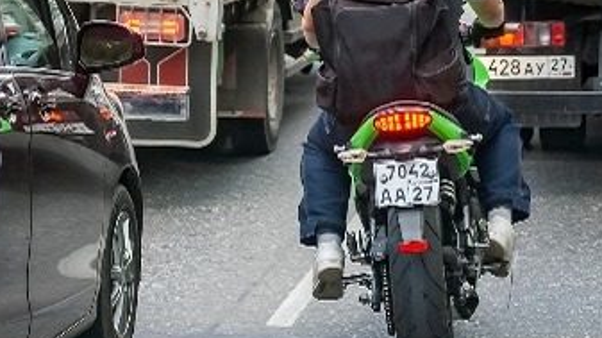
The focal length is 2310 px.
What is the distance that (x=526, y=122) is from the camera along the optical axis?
12205 millimetres

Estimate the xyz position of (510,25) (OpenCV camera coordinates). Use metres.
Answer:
(1.10, -0.75, 12.07)

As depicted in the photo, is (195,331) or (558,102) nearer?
(195,331)

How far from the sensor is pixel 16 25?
6.86m

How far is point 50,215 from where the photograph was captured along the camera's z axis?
671 centimetres

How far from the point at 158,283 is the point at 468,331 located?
159cm

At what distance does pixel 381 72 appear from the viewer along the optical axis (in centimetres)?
735

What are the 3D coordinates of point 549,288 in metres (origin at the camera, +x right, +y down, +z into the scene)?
(1.01, 0.49, 9.39)

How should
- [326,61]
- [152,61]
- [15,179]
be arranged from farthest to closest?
[152,61]
[326,61]
[15,179]

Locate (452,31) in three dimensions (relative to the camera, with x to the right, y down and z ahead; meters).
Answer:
(0.49, -0.44, 7.44)

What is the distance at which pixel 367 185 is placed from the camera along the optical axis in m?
7.40

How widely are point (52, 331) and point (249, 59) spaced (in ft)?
21.3

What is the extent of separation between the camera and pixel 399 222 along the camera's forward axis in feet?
23.6

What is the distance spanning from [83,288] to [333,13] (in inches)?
47.2

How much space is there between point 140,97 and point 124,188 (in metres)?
4.12

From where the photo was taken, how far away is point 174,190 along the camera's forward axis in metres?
12.4

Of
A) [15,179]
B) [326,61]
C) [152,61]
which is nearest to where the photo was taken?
[15,179]

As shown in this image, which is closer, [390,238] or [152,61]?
[390,238]

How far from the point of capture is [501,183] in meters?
7.78

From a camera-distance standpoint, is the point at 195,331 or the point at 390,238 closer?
the point at 390,238

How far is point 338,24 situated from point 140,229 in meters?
1.24

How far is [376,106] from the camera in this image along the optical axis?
7.41 m

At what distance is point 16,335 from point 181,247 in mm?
4073
